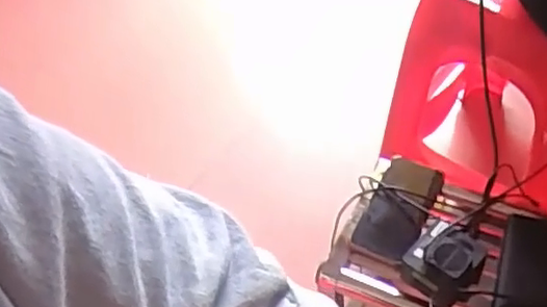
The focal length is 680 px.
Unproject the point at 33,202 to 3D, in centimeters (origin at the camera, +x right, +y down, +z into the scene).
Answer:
(-7.0, 1.4, 19.9)

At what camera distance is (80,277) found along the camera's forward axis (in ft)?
0.674

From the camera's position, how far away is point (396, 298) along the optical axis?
0.817 meters

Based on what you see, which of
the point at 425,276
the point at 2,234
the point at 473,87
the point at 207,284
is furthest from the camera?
the point at 473,87

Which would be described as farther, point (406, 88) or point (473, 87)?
point (473, 87)

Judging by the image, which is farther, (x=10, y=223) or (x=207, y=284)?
(x=207, y=284)

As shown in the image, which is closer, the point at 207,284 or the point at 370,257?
the point at 207,284

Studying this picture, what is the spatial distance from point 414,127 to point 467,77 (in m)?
0.336

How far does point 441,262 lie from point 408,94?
0.396 meters

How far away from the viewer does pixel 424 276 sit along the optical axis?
77.8cm

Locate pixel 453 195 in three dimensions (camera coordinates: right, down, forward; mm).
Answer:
(243, 56, 905)

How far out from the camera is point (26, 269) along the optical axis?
192 mm

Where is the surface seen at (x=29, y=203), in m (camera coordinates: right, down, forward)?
(-0.071, 0.014, 0.198)

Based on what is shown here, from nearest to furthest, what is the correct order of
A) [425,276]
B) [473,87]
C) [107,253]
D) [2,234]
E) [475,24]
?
[2,234], [107,253], [425,276], [475,24], [473,87]

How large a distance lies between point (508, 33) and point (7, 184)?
0.808 m

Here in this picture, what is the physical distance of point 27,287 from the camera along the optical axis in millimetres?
191

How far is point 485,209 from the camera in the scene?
866 millimetres

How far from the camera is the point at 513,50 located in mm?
906

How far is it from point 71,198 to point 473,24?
78.4 centimetres

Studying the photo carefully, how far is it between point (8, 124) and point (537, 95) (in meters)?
0.864

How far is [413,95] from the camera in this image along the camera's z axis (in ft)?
3.591

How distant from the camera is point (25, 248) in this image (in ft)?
0.633
